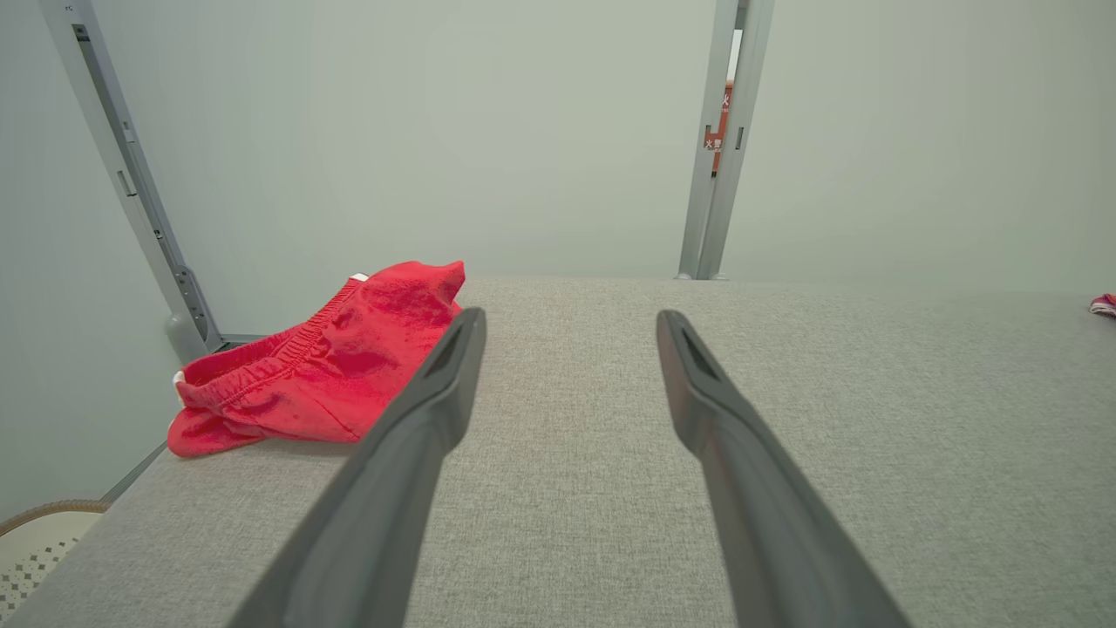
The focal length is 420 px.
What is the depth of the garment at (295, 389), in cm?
26.8
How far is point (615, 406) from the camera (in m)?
0.290
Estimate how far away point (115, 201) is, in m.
0.530
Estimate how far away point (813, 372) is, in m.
0.320
